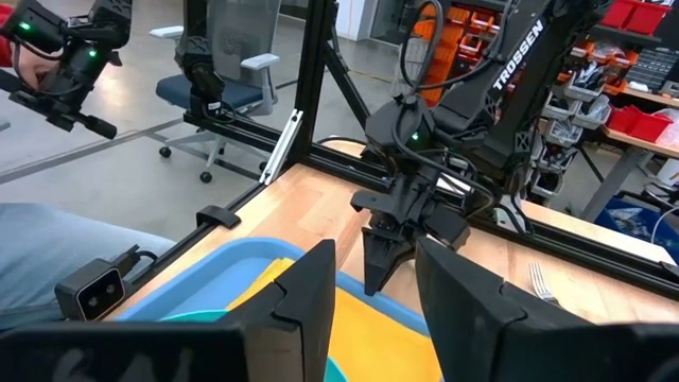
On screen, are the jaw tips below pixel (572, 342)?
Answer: No.
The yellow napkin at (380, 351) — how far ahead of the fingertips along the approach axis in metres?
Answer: ~0.186 m.
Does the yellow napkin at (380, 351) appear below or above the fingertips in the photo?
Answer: Below.
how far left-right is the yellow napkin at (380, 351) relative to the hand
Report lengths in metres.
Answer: 0.031 m to the right.
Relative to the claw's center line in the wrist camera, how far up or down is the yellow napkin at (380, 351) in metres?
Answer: 0.231 m down.
